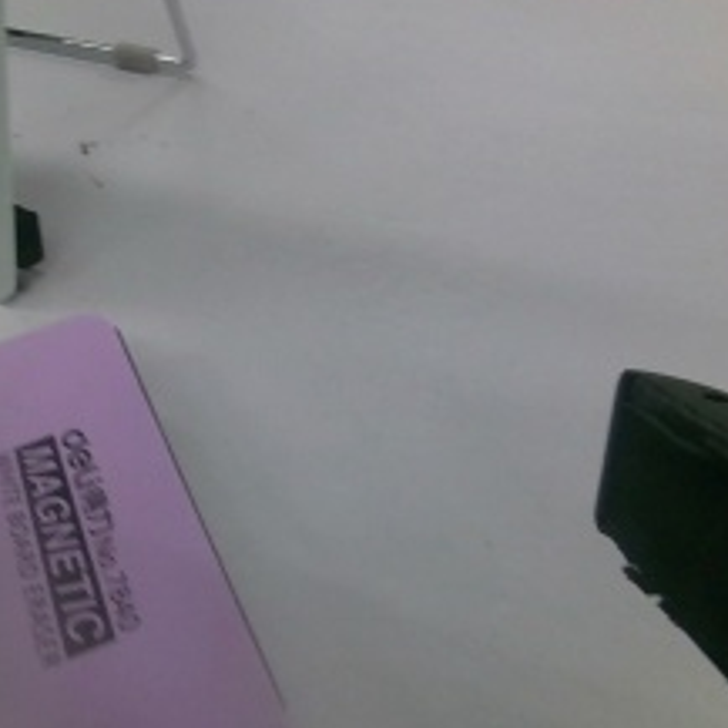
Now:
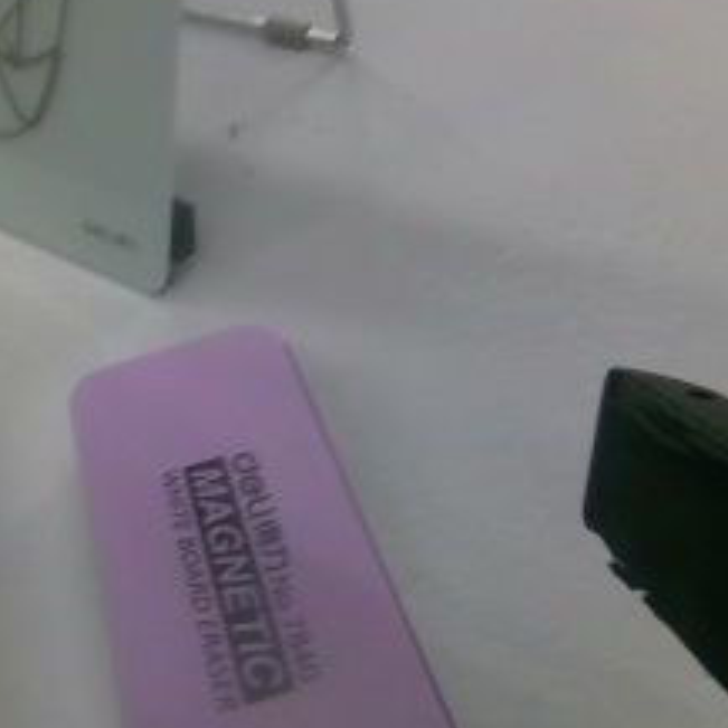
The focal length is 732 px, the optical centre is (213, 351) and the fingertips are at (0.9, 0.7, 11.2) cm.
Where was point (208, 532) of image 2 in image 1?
[37, 504]
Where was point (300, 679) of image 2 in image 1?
[120, 629]
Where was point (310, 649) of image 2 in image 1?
[130, 601]
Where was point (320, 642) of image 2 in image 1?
[137, 595]
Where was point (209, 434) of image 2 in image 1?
[42, 416]
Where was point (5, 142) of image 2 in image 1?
out of view
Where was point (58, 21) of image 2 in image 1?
out of view
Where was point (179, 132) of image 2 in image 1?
[20, 145]
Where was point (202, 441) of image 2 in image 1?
[35, 423]
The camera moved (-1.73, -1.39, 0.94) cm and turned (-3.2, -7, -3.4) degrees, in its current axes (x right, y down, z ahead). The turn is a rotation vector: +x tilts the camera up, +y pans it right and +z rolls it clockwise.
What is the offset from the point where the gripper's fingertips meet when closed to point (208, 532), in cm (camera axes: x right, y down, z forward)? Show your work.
In image 1: (37, 504)
Lens distortion: small
Without the rotation = (37, 504) rotated by (3.2, 7, 3.4) degrees = (123, 451)
Shift in x = 123 - 208 = -85 px
Pixels from centre = 123 - 213 = -90 px
Depth = (focal length * move right - pixels from centre * move ahead) / shift = (732 * (-1.73) - (-90) * 0.94) / (-85) = (-1266.36 - (-84.6)) / (-85) = -1181.76 / (-85) = 13.9 cm
Right of the camera = (x - centre x) * depth / focal length = (208 - 213) * 13.9 / 732 = -0.1 cm
Down from the camera = (y - centre y) * depth / focal length = (532 - 351) * 13.9 / 732 = 3.4 cm
From the fingertips = (right, down, depth) - fingertips = (-0.1, 3.4, 13.9) - (0.9, 0.7, 11.2) = (-1.0, 2.7, 2.7) cm
Would closing now pinch that exact spot? no
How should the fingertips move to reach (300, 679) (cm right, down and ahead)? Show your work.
In image 1: (120, 629)
Lens distortion: small
Without the rotation = (120, 629) rotated by (3.2, 7, 3.4) degrees = (196, 578)
Shift in x = 196 - 300 = -104 px
Pixels from centre = 196 - 213 = -17 px
Depth = (focal length * move right - pixels from centre * move ahead) / shift = (732 * (-1.73) - (-17) * 0.94) / (-104) = (-1266.36 - (-15.98)) / (-104) = -1250.38 / (-104) = 12.0 cm
Right of the camera = (x - centre x) * depth / focal length = (300 - 213) * 12.0 / 732 = 1.4 cm
Down from the camera = (y - centre y) * depth / focal length = (679 - 351) * 12.0 / 732 = 5.4 cm
From the fingertips = (right, down, depth) - fingertips = (1.4, 5.4, 12.0) - (0.9, 0.7, 11.2) = (0.5, 4.7, 0.8) cm
Would closing now pinch that exact spot? no
